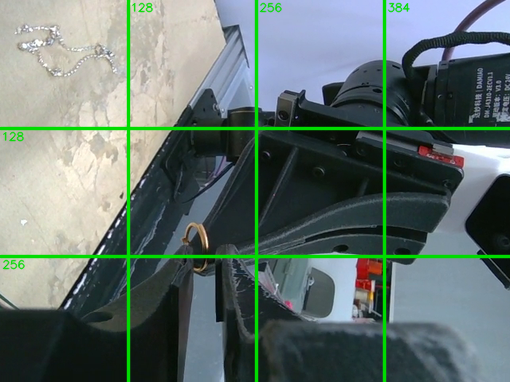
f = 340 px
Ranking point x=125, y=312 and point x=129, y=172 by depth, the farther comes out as point x=129, y=172.
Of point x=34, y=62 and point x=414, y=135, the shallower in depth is point x=414, y=135.
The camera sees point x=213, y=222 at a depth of 163 millimetres.
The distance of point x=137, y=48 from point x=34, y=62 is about 159 millimetres.
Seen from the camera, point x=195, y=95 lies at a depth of 593 millimetres.
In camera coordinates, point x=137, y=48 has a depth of 443 millimetres.
